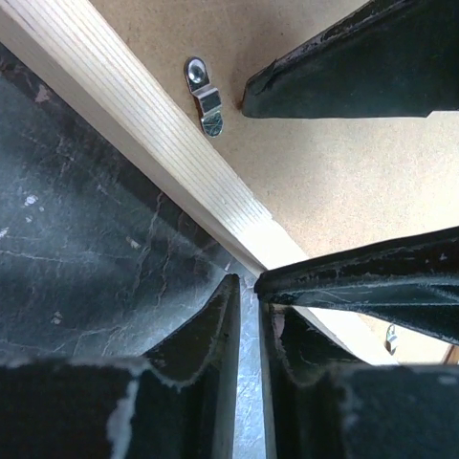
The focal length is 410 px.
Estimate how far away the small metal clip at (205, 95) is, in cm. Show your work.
Real size ≈ 2.2 cm
Opposite edges: (193, 58), (218, 134)
Size in the image = sqrt((218 - 193)^2 + (134 - 58)^2) = 80 px
Depth = focal length * real size / size in the image = 410 * 2.2 / 80 = 11.3 cm
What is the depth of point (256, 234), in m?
0.130
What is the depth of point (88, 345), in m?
0.125
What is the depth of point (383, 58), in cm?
11.0
